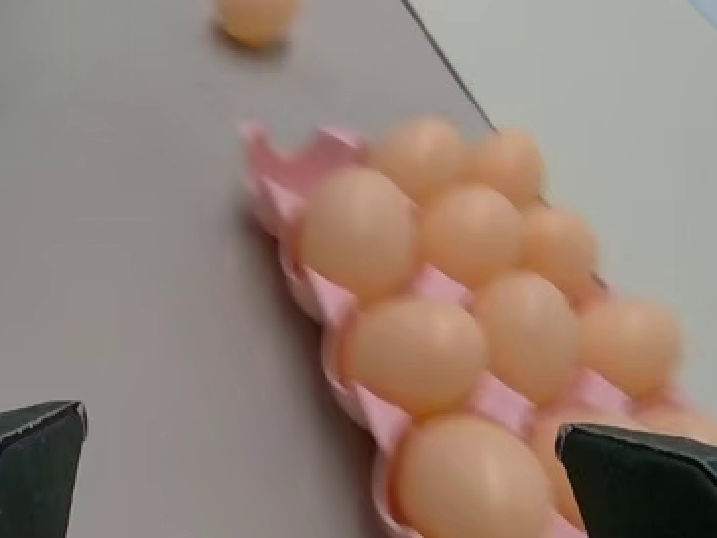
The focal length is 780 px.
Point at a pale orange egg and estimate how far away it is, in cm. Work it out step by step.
Position in the image: (528, 320)
Edges: (512, 275), (550, 401)
Apparent size = √((550 - 512)² + (401 - 275)²) = 132 px
Real size ≈ 4.3 cm
Distance = focal length · real size / apparent size = 780 · 4.3 / 132 = 25.4 cm
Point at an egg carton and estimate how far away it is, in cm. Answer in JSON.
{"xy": [282, 180], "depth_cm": 29.4}
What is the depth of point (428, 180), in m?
0.290
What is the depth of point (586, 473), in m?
0.099
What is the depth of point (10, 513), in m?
0.074
